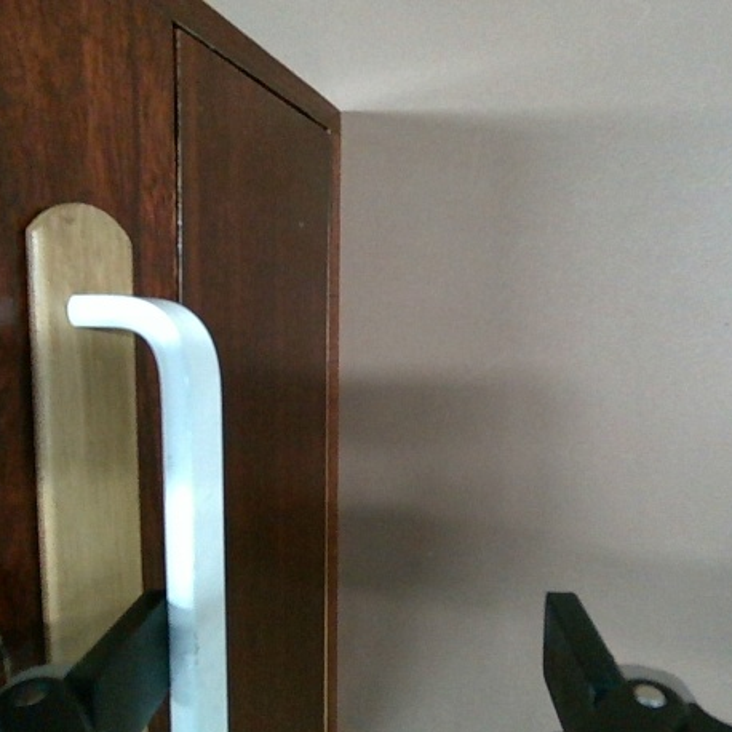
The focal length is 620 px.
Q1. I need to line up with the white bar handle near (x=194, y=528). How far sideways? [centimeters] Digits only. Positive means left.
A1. 3.4

